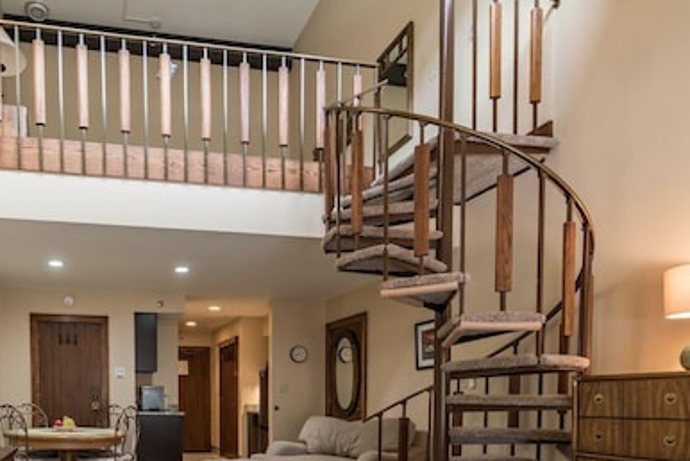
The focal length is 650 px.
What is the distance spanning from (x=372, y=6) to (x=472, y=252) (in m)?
3.21

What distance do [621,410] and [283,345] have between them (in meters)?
5.75

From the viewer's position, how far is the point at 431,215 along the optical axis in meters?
4.37

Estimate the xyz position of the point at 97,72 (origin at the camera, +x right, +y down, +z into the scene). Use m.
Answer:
(-3.29, -2.09, 8.64)

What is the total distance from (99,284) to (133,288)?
45 centimetres

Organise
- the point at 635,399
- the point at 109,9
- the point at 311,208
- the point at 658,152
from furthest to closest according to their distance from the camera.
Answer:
the point at 109,9
the point at 311,208
the point at 658,152
the point at 635,399

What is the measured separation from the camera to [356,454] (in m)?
5.88

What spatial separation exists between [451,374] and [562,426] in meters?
0.86

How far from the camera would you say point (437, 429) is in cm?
391

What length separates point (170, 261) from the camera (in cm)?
595

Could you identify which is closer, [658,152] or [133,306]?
[658,152]

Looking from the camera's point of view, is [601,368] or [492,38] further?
[492,38]

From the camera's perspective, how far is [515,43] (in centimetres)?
415

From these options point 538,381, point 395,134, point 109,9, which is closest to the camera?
point 538,381

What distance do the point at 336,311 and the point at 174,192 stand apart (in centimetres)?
376

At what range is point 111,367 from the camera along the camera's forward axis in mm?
7735

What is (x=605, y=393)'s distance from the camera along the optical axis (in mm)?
2944

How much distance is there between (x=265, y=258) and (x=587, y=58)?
3.03m

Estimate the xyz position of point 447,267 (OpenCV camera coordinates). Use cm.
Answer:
(60, 22, 383)

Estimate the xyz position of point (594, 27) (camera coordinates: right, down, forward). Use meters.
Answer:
(1.48, -1.20, 4.04)

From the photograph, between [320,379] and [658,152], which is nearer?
[658,152]

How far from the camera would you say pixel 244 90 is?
183 inches

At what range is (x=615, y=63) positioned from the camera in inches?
151
